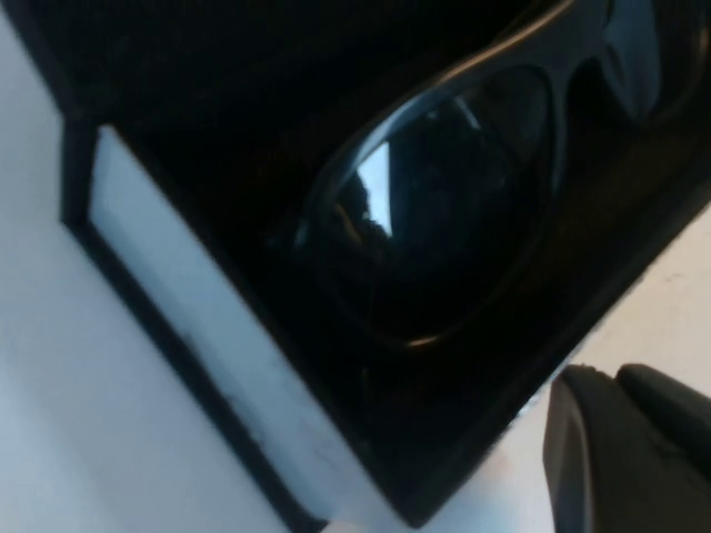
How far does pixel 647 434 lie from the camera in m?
0.085

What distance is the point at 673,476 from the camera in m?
0.074

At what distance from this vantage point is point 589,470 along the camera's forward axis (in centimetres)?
7.4

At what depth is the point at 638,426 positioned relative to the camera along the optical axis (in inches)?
3.42

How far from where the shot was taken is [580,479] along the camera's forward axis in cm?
7.3

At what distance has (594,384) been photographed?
0.101 metres

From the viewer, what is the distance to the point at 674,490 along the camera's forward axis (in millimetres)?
70

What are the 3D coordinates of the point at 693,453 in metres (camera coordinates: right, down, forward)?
(0.041, 0.021, 0.080)

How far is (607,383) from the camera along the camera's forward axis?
10.2 cm

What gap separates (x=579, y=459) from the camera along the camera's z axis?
0.079 m
